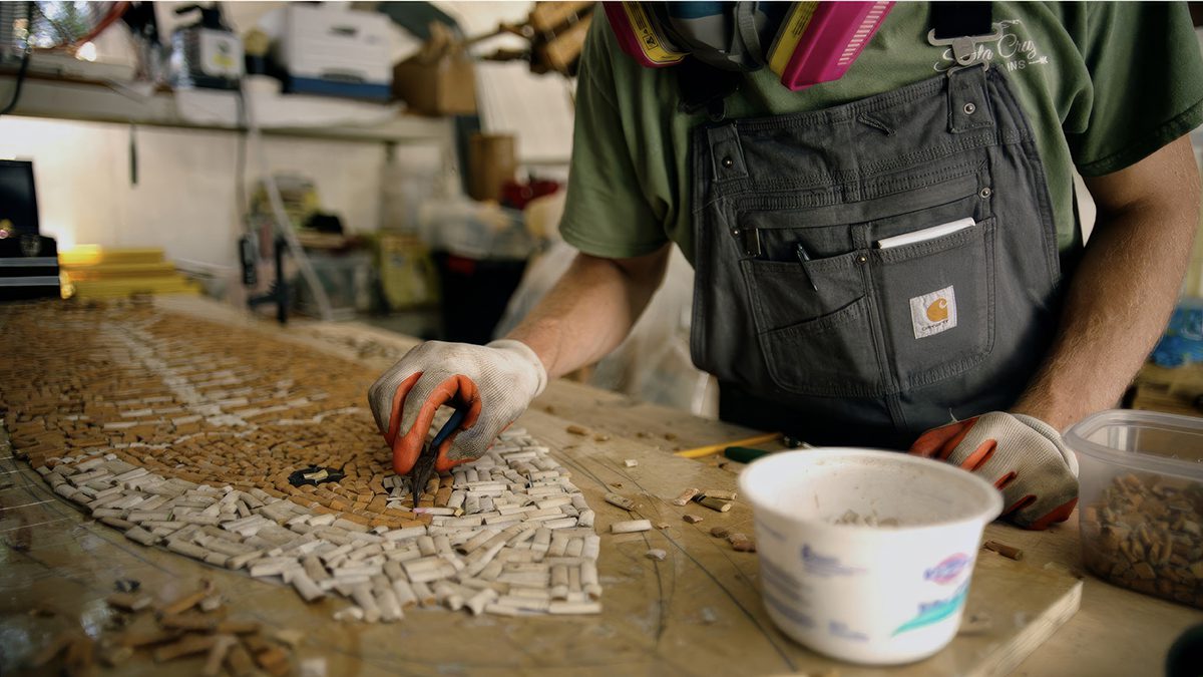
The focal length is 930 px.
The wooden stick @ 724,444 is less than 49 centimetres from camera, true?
No.

